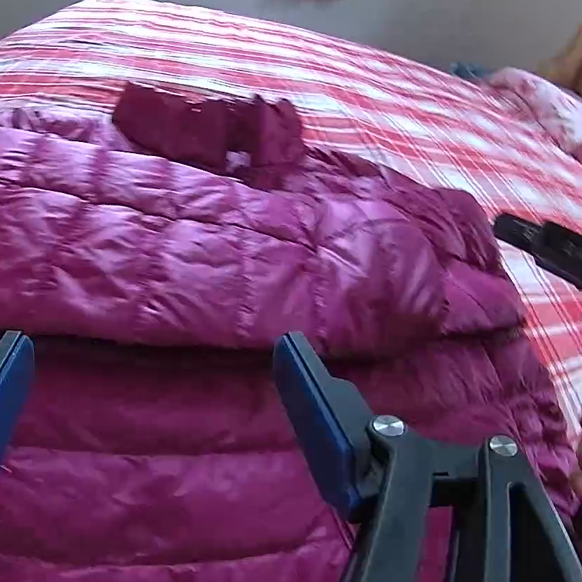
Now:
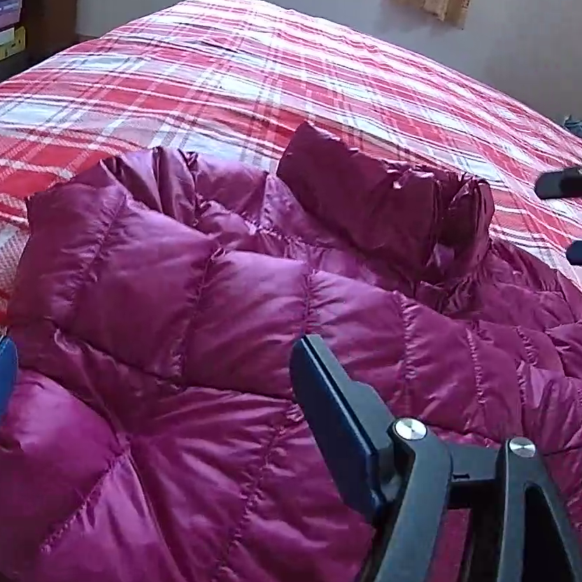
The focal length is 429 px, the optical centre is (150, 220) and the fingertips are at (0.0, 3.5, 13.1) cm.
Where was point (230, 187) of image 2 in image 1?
[63, 125]
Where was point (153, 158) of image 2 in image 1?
[11, 114]
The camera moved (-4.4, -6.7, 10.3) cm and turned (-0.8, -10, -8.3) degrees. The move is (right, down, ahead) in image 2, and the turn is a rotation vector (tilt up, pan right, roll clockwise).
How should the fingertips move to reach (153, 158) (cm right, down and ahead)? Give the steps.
In image 1: (11, 114)
Lens distortion: too large to triangulate
Depth ~ 23.0 cm
Right of the camera = (x - centre x) * depth / focal length = (153 - 150) * 23.0 / 429 = 0.2 cm
Down from the camera = (y - centre y) * depth / focal length = (158 - 220) * 23.0 / 429 = -3.3 cm
From the fingertips = (right, down, depth) - fingertips = (0.2, -3.3, 23.0) - (0.0, 3.5, 13.1) = (0.2, -6.8, 9.9) cm
Between the fingers? no
